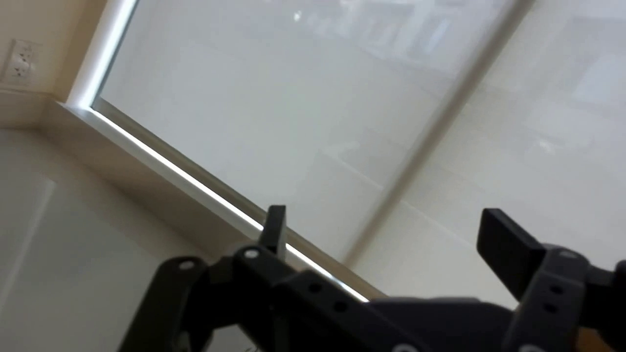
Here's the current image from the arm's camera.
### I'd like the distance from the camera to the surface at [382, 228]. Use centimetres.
About 105.6cm.

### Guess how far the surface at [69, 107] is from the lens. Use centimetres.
About 108.7cm from the camera.

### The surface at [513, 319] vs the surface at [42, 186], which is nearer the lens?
The surface at [513, 319], I think.

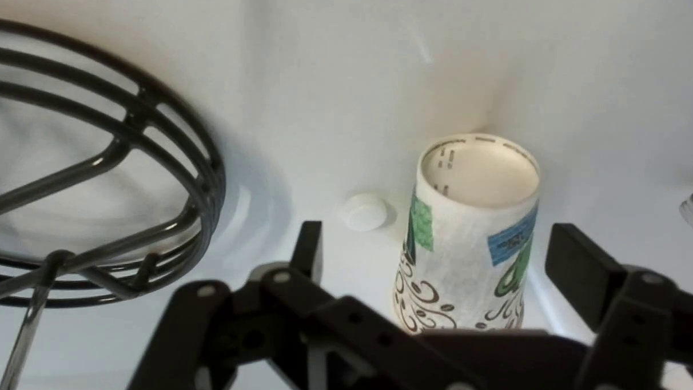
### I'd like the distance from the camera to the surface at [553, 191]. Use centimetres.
About 27.9cm.

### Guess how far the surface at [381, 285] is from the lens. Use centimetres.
About 34.5cm from the camera.

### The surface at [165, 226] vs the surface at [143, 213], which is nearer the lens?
The surface at [165, 226], I think.

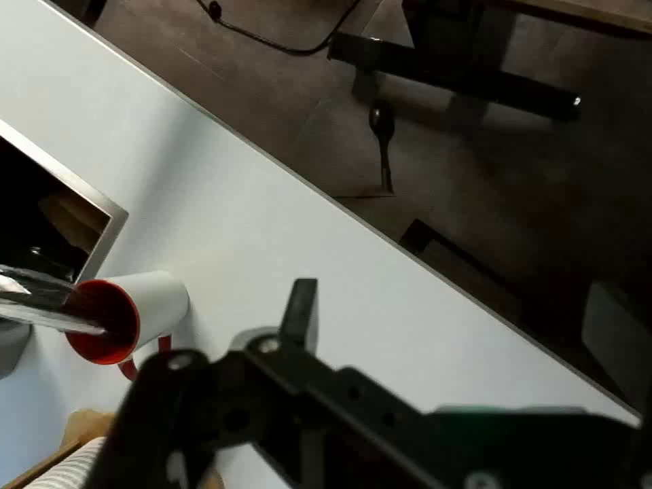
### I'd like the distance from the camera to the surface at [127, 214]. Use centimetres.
About 64.2cm.

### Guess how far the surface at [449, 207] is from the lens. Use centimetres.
About 143.5cm from the camera.

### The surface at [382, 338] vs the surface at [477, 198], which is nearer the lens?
The surface at [382, 338], I think.

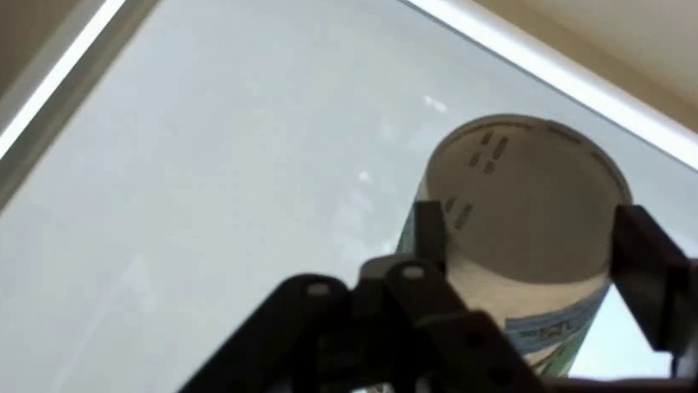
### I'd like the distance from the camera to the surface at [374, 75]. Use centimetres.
About 110.5cm.

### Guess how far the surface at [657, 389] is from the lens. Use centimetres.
About 9.2cm from the camera.

